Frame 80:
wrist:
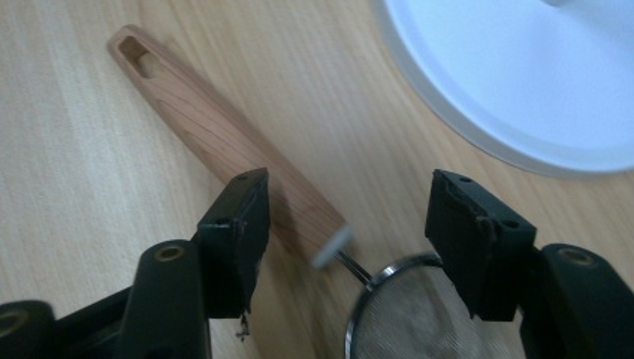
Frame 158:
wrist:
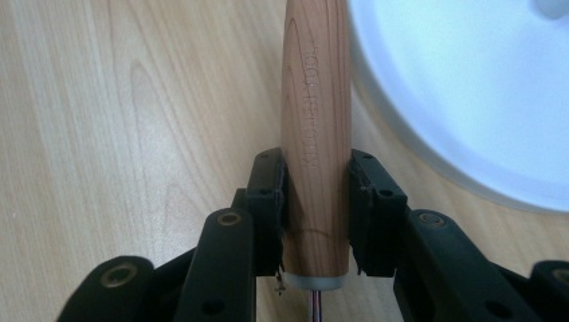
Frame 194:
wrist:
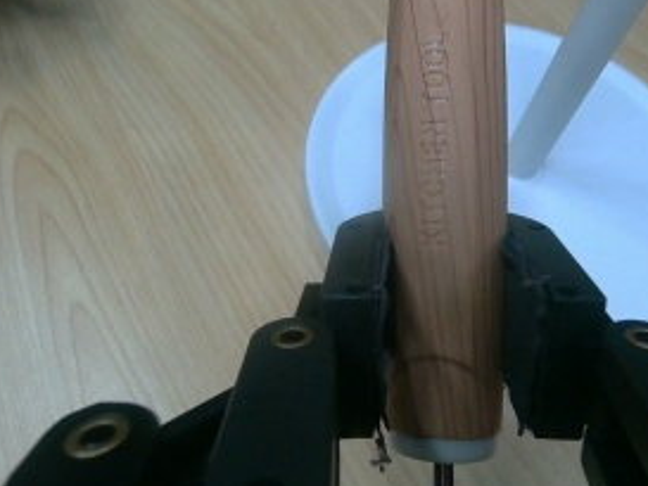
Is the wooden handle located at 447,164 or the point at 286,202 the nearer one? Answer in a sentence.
The wooden handle located at 447,164 is closer.
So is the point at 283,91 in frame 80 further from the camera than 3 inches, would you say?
Yes
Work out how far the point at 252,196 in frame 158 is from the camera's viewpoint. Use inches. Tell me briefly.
Around 3.0 inches.
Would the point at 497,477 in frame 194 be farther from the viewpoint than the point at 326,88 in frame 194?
No
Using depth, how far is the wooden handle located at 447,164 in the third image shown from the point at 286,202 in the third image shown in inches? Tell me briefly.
Approximately 6.5 inches.
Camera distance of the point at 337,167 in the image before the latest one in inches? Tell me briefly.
Close to 3.7 inches.
